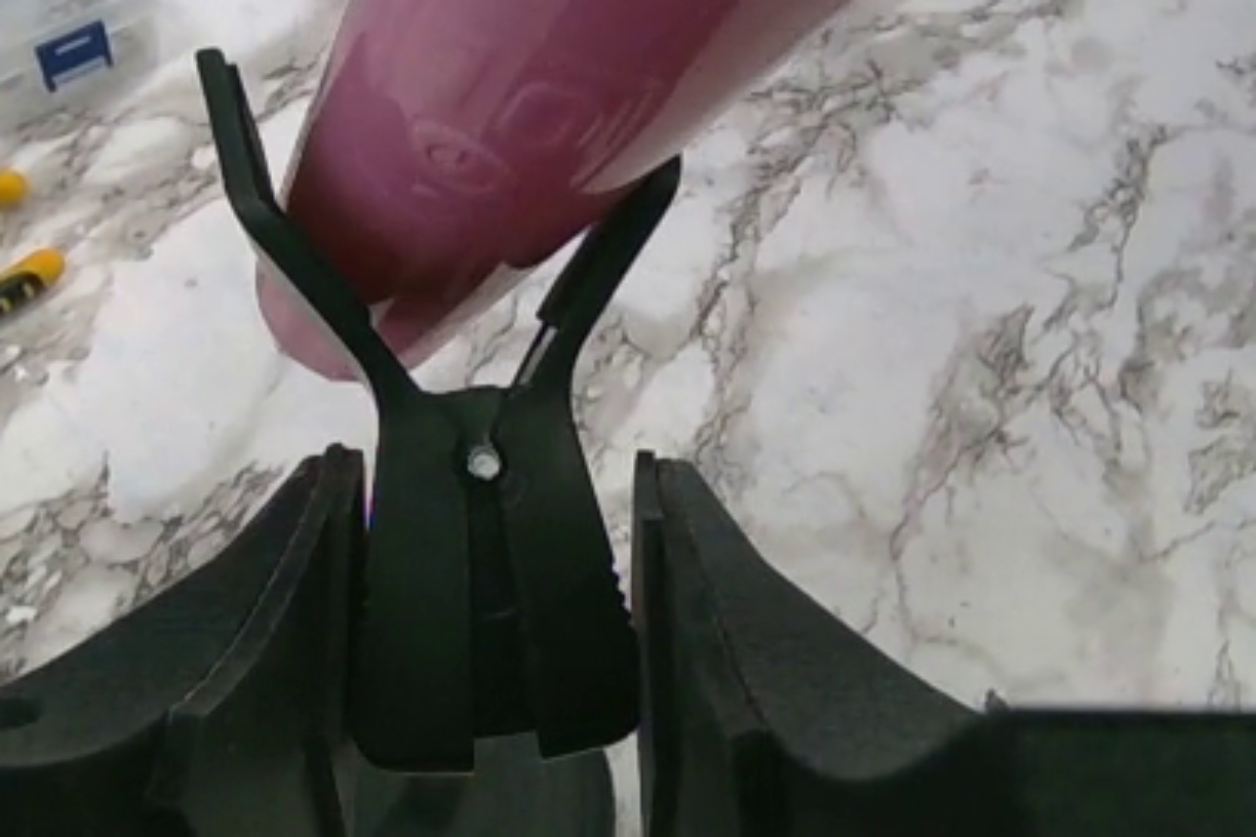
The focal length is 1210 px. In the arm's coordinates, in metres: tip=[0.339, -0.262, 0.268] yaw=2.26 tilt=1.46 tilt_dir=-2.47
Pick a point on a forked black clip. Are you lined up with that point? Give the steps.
Forked black clip: at (487, 629)
Where the gripper would land if lowered vertically: (509, 491)
Error right in the image ~ -0.003 m
Error up in the image ~ -0.022 m
Image right, in the arm's axes = (cos(yaw), sin(yaw)) = (cos(2.26), sin(2.26)) = (-0.636, 0.772)
Image up, in the arm's axes = (-sin(yaw), cos(yaw)) = (-0.772, -0.636)
Move = error right * image right + error up * image up = -0.003 * (-0.636, 0.772) + (-0.022) * (-0.772, -0.636) = (0.019, 0.012) m
Target = tip + move = (0.339, -0.262) + (0.019, 0.012) = (0.358, -0.250) m
Length of the move = sqrt(0.019**2 + 0.012**2) = 0.022 m
Lined up (within 0.02 m)? 0.022 >= 0.02, so no
